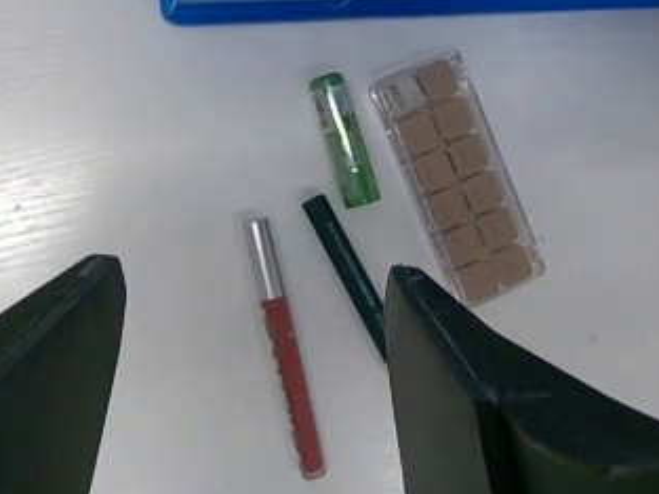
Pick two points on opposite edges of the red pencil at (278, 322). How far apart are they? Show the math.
Physical span ≈ 12.9 cm
Opposite edges: (255, 222), (315, 475)
Apparent span = √((315 - 255)² + (475 - 222)²) = 260 px
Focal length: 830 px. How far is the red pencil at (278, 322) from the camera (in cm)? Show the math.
Depth = focal length · physical span / apparent span = 830 · 12.9 / 260 = 41.2 cm
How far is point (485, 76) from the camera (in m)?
0.446
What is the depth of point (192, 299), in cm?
40.8
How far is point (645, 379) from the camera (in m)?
0.461
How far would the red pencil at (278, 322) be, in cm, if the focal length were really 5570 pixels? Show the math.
Depth = focal length · physical span / apparent span = 5570 · 12.9 / 260 = 276.4 cm
